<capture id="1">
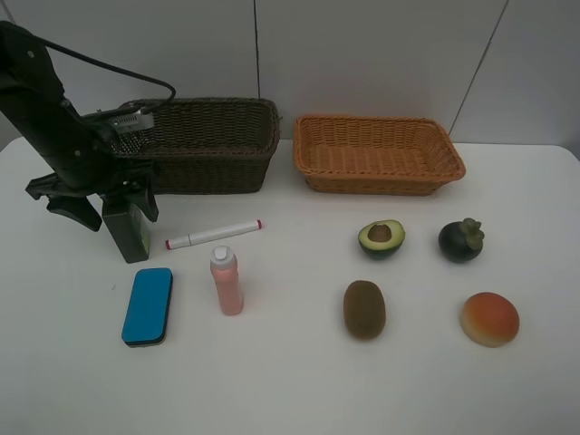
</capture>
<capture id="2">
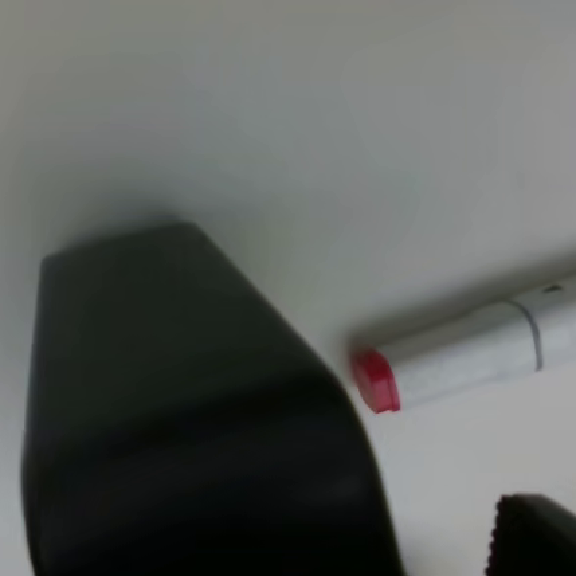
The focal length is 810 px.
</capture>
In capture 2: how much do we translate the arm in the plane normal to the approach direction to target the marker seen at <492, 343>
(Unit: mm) right 59 and up 4
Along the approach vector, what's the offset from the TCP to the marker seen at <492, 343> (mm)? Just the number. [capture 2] 58
